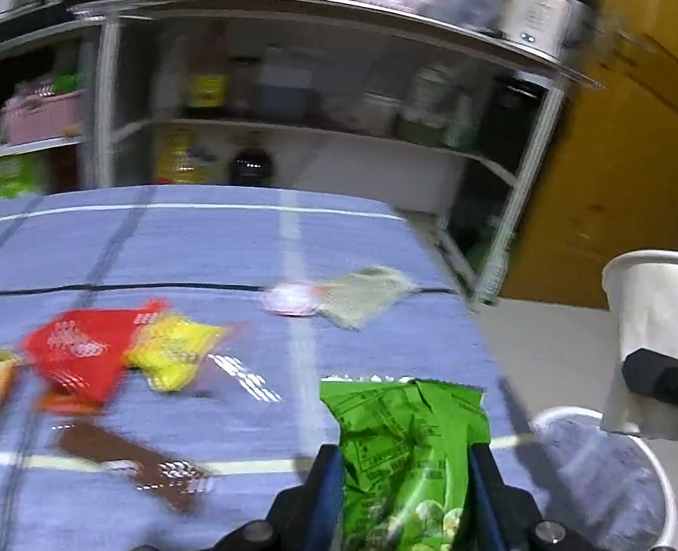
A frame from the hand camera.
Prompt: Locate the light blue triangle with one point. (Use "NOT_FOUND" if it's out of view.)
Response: NOT_FOUND

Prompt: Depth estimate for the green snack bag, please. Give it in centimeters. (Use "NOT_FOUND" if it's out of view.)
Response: 8.8 cm

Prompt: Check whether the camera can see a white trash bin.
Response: yes

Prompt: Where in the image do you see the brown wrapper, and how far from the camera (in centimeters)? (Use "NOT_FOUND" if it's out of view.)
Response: 137,464, 16.5 cm

